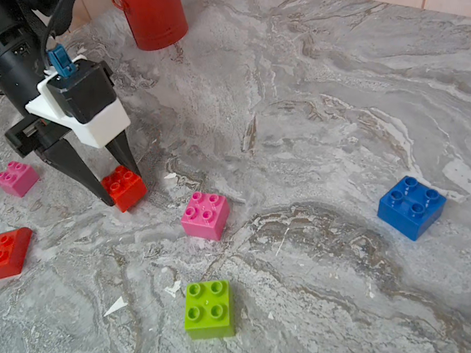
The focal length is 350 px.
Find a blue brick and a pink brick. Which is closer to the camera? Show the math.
Blue brick: at (411, 206), depth ≈ 25.3 cm
Pink brick: at (207, 210), depth ≈ 30.0 cm
Depths: 25.3 < 30.0
Closer: blue brick
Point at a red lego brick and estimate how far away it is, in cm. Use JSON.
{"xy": [0, 262], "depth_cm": 32.6}
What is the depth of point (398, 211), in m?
0.26
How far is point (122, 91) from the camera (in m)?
0.51
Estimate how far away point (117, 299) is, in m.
0.29
